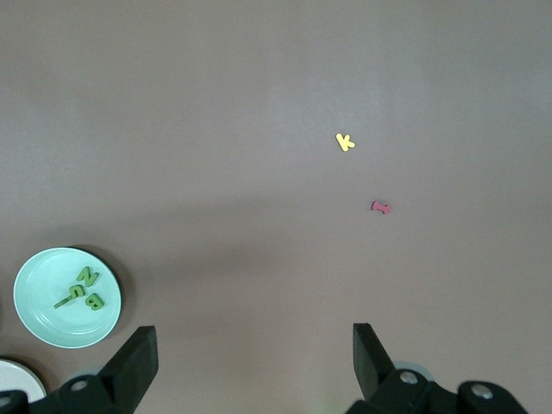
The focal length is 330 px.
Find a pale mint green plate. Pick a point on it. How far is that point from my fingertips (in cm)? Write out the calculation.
Where the fingertips would meet: at (255, 329), depth ≈ 16.4 cm
Pale mint green plate: at (72, 325), depth ≈ 64.5 cm
Forward = object depth - fingertip depth = 64.5 - 16.4 = 48.1 cm
Right of the fingertips ≈ -39.1 cm
Down from the fingertips ≈ 16.9 cm
Total distance = sqrt(forward^2 + right^2 + down^2) = sqrt(48.1^2 + (-39.1)^2 + 16.9^2) = 64.2 cm
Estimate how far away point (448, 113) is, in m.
0.593
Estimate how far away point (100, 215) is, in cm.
62.1
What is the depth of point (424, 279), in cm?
64.0
